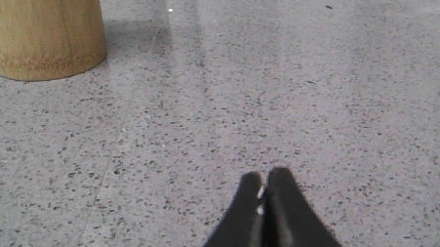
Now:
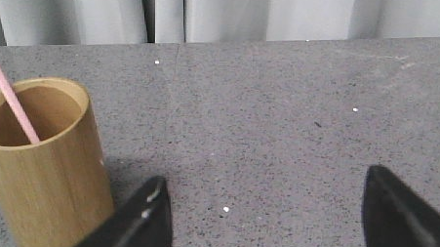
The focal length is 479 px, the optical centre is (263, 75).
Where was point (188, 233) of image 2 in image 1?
[187, 64]
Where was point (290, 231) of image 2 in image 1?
[299, 66]
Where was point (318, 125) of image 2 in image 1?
[329, 7]
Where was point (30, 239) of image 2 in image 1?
[7, 28]
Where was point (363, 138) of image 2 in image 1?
[378, 15]
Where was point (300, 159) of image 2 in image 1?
[310, 25]
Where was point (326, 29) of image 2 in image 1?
out of view
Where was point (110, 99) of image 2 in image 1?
out of view
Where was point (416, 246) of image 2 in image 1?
on the gripper
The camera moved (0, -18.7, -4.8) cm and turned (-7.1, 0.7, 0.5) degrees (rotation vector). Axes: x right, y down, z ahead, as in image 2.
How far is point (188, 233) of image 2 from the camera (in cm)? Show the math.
In image 1: (187, 64)
Lens distortion: small
Without the rotation = (187, 64) rotated by (7.1, -0.7, -0.5) degrees = (180, 5)
Parallax in y = 5 - 233 = -228 px
Pixels from centre = 5 - 75 = -70 px
Depth = (focal length * move down - pixels from centre * move ahead) / parallax = (479 * (-18.7) - (-70) * (-4.8)) / (-228) = (-8957.3 - 336) / (-228) = -9293.3 / (-228) = 40.8 cm
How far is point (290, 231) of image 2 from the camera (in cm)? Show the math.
In image 1: (299, 66)
Lens distortion: small
Without the rotation = (299, 66) rotated by (7.1, -0.7, -0.5) degrees = (293, 6)
Parallax in y = 6 - 231 = -225 px
Pixels from centre = 6 - 75 = -69 px
Depth = (focal length * move down - pixels from centre * move ahead) / parallax = (479 * (-18.7) - (-69) * (-4.8)) / (-225) = (-8957.3 - 331.2) / (-225) = -9288.5 / (-225) = 41.3 cm
